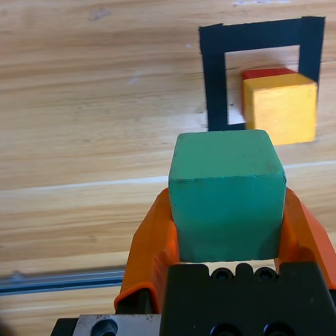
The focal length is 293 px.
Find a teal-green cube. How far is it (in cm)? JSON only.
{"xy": [225, 194], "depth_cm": 10.7}
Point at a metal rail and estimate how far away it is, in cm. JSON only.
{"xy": [43, 282], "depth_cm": 33.3}
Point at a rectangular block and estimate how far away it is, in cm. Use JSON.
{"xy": [281, 111], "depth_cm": 18.7}
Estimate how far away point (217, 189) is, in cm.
10.6
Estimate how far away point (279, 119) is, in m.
0.189
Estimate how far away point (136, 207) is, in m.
0.309
